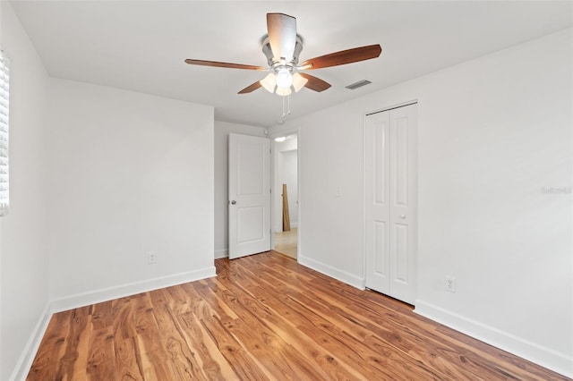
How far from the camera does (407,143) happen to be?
8.71 ft

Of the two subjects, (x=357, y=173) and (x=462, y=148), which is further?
(x=357, y=173)

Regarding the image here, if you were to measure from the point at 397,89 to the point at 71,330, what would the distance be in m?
3.78

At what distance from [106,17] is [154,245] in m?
2.33

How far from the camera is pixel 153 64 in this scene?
2195 mm

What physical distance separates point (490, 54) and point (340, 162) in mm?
1750

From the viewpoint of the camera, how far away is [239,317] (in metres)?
2.38

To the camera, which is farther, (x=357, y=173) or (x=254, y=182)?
(x=254, y=182)

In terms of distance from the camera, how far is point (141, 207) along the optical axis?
296cm

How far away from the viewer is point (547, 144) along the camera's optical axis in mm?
1780

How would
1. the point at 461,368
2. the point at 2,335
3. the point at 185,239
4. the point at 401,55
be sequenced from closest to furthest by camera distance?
the point at 2,335
the point at 461,368
the point at 401,55
the point at 185,239

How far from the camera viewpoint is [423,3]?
1.45 metres

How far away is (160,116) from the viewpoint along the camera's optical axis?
3.06 metres

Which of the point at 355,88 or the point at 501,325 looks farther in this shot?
the point at 355,88

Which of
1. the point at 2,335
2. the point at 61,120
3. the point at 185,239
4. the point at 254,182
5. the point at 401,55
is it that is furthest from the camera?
the point at 254,182

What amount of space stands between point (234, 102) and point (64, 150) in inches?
72.4

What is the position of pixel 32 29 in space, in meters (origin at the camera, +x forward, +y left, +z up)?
(1.71, 1.70, 1.08)

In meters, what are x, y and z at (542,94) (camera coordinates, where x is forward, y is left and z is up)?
(1.80, -1.80, 0.68)

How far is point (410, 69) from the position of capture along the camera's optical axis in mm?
2299

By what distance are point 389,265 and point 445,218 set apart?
32.6 inches

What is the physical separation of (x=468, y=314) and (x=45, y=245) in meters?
3.81

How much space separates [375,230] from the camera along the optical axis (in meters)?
2.96

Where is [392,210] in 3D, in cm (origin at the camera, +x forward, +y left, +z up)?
(279, -116, -22)
